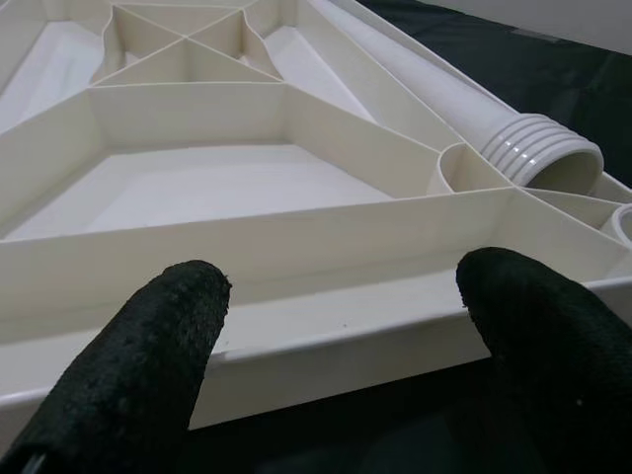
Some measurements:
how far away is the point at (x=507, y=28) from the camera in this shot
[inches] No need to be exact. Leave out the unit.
23
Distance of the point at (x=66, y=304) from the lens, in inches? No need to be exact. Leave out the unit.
6
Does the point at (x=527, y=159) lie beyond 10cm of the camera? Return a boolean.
True
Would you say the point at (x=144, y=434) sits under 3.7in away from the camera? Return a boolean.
True
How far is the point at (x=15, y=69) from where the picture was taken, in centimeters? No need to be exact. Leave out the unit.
29
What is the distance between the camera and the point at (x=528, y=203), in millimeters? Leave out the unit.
175
